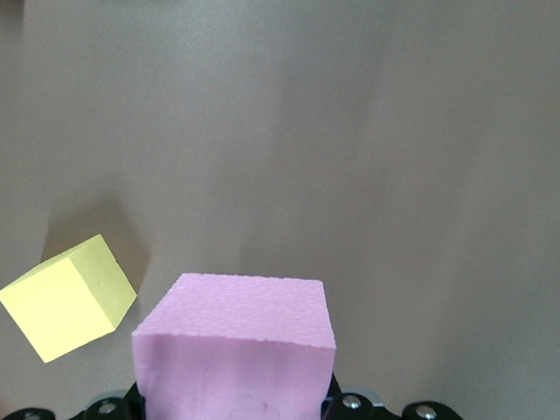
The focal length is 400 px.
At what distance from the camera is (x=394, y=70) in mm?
312

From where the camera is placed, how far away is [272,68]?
30.5 cm

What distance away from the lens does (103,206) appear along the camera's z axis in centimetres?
31.8

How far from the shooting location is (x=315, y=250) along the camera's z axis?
1.110ft

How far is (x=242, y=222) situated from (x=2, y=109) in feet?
0.667

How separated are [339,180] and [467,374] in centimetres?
22.5

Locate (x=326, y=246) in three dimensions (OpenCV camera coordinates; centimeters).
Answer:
(3.9, 3.1, 33.8)

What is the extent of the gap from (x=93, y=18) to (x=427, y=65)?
0.253m

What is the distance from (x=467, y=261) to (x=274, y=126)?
204 millimetres

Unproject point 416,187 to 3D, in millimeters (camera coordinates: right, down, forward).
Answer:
(112, -19, 333)

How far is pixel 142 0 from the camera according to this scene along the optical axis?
0.946 ft

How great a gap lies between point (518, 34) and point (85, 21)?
12.85 inches

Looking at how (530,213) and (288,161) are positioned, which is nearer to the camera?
(288,161)

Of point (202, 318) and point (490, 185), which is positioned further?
point (490, 185)

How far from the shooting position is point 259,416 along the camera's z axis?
0.384 feet

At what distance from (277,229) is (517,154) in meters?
0.206

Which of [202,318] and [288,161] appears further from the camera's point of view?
[288,161]

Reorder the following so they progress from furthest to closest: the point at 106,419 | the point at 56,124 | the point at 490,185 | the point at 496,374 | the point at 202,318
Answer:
the point at 496,374 → the point at 490,185 → the point at 56,124 → the point at 202,318 → the point at 106,419

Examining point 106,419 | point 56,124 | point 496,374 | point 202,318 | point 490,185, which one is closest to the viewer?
point 106,419

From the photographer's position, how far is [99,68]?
296mm

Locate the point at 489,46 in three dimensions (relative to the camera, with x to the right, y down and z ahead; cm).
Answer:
(16.1, -12.6, 31.3)

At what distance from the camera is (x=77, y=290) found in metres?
0.271

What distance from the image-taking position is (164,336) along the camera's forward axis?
0.368ft
